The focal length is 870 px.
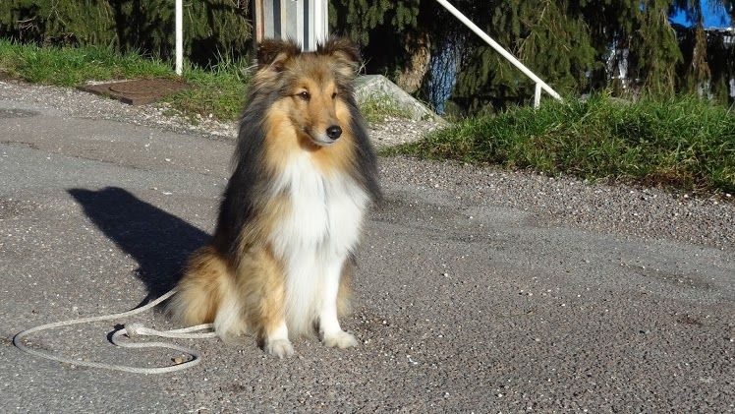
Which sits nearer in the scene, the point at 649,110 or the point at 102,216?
the point at 102,216

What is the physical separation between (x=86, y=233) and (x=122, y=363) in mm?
2305

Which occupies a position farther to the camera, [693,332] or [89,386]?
[693,332]

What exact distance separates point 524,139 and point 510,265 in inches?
123

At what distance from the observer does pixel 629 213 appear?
7.35 metres

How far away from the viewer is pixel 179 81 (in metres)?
11.4

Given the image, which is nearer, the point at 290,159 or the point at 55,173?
the point at 290,159

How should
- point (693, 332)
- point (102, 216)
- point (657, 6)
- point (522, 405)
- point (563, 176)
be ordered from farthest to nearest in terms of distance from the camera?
point (657, 6) → point (563, 176) → point (102, 216) → point (693, 332) → point (522, 405)

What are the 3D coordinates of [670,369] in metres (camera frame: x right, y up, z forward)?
(1.51, -0.81, 4.35)

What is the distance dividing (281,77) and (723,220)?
447 centimetres

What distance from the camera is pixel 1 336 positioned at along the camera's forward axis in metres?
4.44

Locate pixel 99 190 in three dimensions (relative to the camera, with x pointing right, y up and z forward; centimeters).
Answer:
(-227, 14, 740)

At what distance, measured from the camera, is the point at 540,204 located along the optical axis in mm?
7645

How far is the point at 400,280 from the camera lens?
18.5 ft

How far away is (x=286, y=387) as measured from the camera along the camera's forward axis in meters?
3.99

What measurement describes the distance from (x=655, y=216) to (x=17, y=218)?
5.05 m

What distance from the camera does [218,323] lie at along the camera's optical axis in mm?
4512

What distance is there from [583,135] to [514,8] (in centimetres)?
334

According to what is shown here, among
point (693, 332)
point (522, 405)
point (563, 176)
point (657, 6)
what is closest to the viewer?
point (522, 405)

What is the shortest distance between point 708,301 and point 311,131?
2886mm

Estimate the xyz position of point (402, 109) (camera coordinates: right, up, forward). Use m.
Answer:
(0.45, 1.26, 11.29)

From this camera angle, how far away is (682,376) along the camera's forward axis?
4266 millimetres

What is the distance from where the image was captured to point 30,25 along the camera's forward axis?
1430 cm
